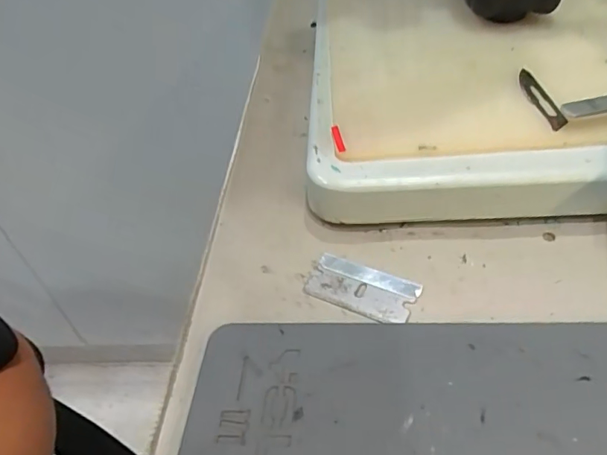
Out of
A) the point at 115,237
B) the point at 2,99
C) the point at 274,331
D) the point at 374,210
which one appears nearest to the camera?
the point at 274,331

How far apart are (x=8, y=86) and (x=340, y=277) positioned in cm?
68.2

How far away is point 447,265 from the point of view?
7.21 inches

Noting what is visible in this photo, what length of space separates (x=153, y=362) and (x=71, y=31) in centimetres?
73.5

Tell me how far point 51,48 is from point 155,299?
1.521ft

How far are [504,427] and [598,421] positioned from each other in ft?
0.082

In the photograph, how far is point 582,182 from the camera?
17.6 cm

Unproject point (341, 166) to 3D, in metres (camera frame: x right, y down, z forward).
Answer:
(0.015, -0.023, 0.192)

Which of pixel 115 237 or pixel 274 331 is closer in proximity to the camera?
pixel 274 331

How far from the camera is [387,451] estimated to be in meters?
0.136

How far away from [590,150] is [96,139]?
73.0 centimetres

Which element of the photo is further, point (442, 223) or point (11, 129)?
point (11, 129)

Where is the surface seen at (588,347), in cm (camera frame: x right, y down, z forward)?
(8.7, 3.7, 14.9)

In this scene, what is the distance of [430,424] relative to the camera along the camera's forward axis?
0.139 meters

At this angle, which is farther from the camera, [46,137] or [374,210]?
[46,137]

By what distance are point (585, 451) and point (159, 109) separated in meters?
0.691

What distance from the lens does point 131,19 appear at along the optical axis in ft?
1.950

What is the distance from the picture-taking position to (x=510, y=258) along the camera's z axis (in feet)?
0.594

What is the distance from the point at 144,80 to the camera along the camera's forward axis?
679 millimetres

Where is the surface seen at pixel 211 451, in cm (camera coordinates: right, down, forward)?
(-2.5, 6.1, 14.2)

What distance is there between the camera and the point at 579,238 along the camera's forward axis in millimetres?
184

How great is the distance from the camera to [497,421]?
0.136 metres

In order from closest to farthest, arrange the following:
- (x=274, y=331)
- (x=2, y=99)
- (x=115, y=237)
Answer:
(x=274, y=331), (x=2, y=99), (x=115, y=237)
